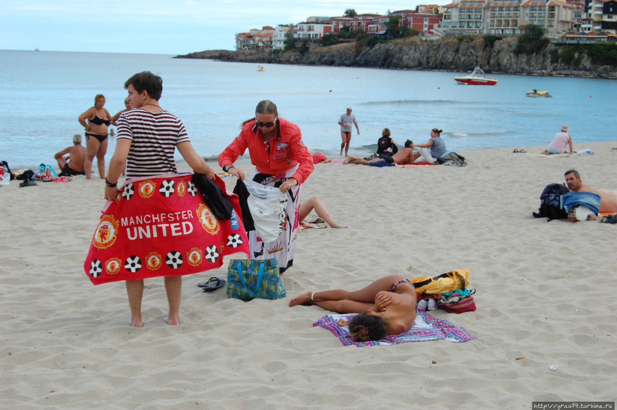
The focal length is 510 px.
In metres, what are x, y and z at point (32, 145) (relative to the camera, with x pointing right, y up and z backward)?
(-10.00, 2.15, -18.42)

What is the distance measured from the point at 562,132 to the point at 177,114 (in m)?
22.8

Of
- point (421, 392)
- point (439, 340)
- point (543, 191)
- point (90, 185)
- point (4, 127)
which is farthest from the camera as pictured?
point (4, 127)

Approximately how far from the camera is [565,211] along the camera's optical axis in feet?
23.4

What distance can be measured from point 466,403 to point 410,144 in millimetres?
11487

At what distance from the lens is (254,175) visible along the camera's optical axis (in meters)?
4.78

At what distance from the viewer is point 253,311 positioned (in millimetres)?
4129

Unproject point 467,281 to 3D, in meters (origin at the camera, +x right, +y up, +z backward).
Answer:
(1.35, -0.65, -4.29)

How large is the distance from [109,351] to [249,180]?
1.95 metres

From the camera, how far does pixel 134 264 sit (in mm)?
3393

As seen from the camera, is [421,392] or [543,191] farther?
[543,191]

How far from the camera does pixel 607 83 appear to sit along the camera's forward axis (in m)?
75.4

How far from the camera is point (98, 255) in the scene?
3387 millimetres

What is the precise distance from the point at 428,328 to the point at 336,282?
1.30 metres

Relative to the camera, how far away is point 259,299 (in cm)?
440

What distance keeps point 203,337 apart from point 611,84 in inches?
3370

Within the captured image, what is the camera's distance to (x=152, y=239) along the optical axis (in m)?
3.38

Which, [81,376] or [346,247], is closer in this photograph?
[81,376]

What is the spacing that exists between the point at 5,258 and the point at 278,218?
3045mm

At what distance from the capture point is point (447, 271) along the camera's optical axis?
526cm

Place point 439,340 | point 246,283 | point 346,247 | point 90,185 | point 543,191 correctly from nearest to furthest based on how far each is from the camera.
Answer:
point 439,340, point 246,283, point 346,247, point 543,191, point 90,185

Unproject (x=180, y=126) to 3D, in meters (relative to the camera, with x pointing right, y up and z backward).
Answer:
(-0.87, 0.53, -3.45)

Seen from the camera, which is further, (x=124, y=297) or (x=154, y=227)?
(x=124, y=297)
